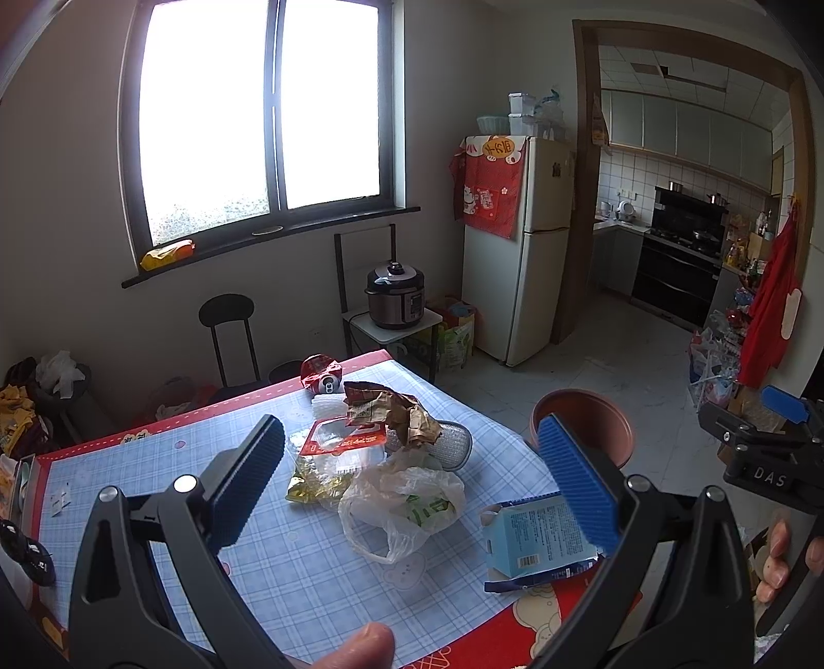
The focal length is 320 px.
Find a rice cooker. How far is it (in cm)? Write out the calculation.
Position in the image: (393, 286)
Endpoints: (394, 261), (395, 329)
Size in pixels = sqrt((395 - 394)**2 + (329 - 261)**2) = 68 px
True size ~ 32.2 cm
Distance = focal length * true size / size in pixels = 320 * 32.2 / 68 = 151.5 cm
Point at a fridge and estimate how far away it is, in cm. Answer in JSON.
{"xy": [510, 277], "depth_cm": 170.1}
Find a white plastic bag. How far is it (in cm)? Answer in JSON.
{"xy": [401, 495], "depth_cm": 39.9}
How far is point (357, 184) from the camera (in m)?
1.65
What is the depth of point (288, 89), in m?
1.13
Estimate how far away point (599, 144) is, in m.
1.48
